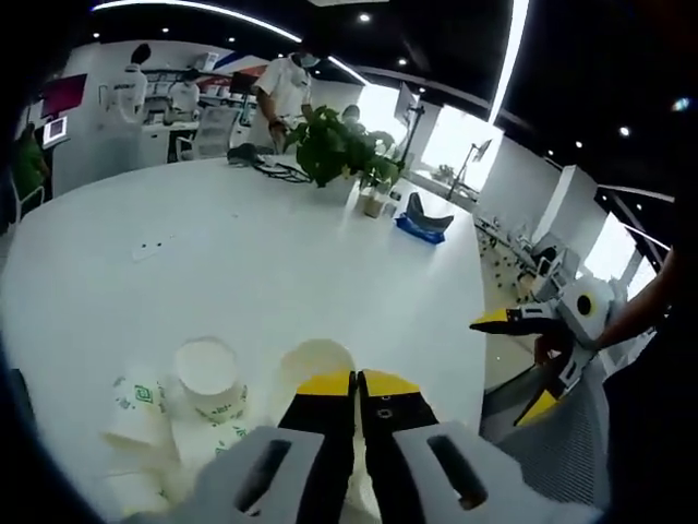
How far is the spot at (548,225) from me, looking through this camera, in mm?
3431 millimetres

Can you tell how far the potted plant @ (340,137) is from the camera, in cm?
59.8 centimetres

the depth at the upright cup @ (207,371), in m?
0.129 metres

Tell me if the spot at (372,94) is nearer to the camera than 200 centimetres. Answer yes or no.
no

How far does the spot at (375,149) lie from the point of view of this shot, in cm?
65.7 centimetres

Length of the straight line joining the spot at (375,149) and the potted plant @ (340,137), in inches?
4.8 inches

